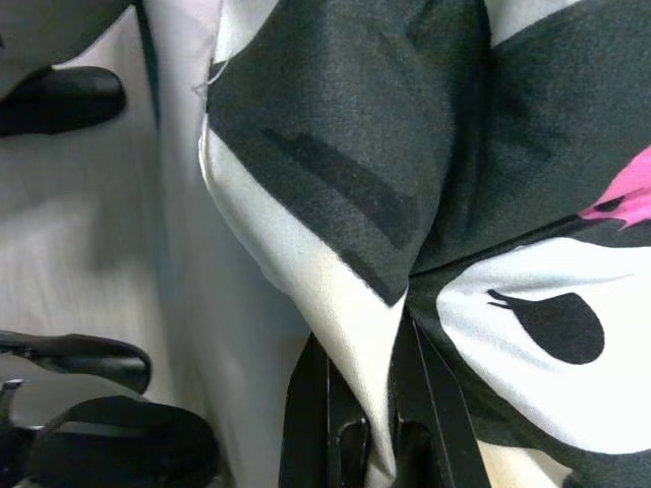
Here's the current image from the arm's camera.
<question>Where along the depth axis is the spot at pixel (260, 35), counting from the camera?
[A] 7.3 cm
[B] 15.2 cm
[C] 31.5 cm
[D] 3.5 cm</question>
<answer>[A]</answer>
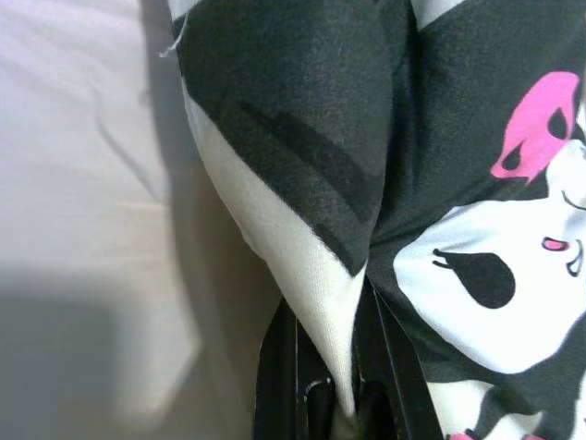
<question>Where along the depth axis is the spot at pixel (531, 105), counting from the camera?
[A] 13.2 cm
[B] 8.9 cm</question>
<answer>[B]</answer>
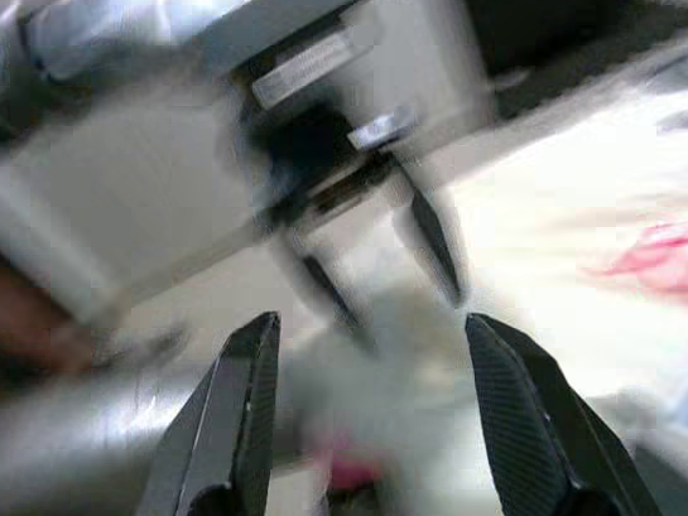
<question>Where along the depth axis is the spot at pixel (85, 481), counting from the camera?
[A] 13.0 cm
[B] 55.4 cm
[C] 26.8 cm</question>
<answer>[C]</answer>
